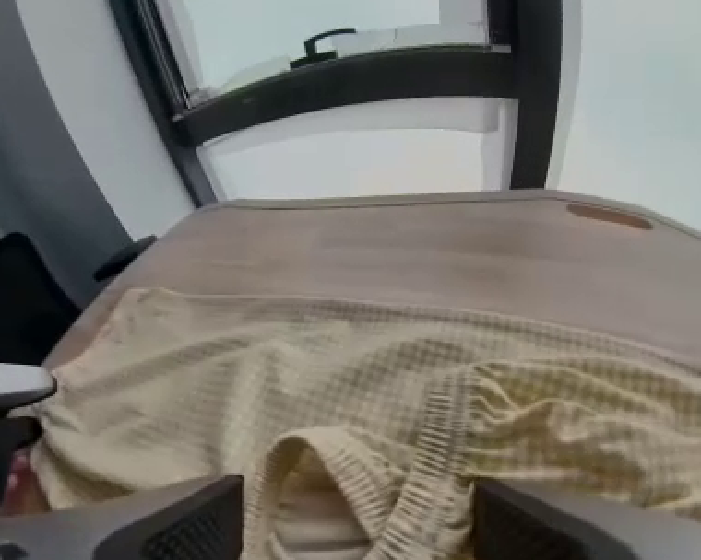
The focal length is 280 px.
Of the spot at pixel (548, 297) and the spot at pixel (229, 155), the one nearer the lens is the spot at pixel (548, 297).
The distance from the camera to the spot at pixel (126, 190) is 0.634 m.
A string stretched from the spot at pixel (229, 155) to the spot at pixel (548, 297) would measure 0.901 m.
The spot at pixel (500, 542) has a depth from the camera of 0.050 m.
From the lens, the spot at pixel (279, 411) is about 0.148 m away.
